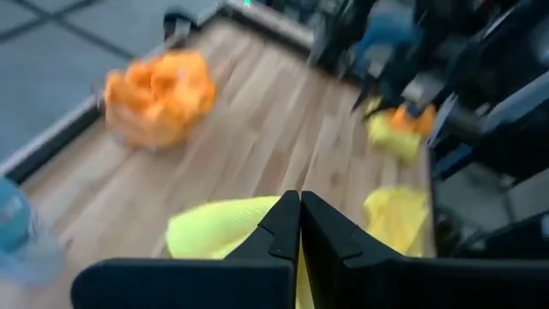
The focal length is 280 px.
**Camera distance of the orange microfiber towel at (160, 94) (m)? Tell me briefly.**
0.513 m or so.

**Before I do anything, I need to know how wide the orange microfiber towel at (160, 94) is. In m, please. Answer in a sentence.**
I'd estimate 0.189 m.

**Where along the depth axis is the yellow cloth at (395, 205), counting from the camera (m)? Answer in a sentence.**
The yellow cloth at (395, 205) sits about 0.592 m away.

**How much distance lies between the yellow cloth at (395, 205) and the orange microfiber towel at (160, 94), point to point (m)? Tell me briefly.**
0.524 m

